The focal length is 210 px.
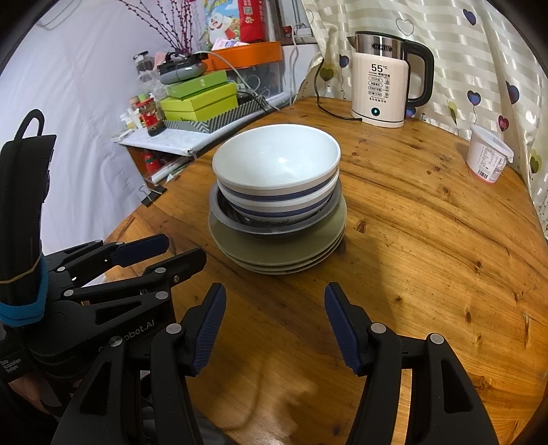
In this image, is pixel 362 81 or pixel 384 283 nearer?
pixel 384 283

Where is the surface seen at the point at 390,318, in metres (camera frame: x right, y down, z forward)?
(0.108, 0.080, 0.162)

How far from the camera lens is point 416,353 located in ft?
0.19

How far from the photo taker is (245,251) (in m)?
0.19

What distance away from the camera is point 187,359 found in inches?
2.41

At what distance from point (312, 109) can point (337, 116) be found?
98 mm

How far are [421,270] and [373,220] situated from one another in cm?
8.4

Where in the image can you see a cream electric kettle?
(383, 89)

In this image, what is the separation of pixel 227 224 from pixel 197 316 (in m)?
0.10

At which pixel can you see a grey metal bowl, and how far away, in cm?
(219,212), 18.3 cm

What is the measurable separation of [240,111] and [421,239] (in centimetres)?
54.0

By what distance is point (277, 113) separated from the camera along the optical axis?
0.51m

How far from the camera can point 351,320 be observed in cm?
8.0

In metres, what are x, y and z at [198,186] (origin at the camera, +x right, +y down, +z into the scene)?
(-0.125, -0.077, 0.331)

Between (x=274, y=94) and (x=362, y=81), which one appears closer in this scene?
(x=362, y=81)

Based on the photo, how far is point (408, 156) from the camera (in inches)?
12.50

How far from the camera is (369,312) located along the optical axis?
0.17 m

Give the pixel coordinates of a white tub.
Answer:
(488, 157)

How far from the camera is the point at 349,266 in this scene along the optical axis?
204 millimetres

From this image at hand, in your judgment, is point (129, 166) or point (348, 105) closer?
point (348, 105)
